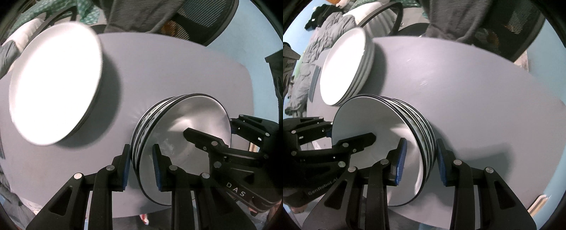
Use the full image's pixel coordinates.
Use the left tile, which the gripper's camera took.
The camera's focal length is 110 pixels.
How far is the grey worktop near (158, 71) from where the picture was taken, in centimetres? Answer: approx. 14.9 centimetres
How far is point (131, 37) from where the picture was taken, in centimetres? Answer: approx. 13.4 centimetres
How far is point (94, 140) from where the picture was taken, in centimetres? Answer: approx. 14.1 centimetres
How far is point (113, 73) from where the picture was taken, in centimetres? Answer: approx. 13.6 centimetres
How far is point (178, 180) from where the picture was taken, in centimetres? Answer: approx. 6.2 centimetres
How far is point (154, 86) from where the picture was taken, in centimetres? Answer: approx. 15.0 centimetres
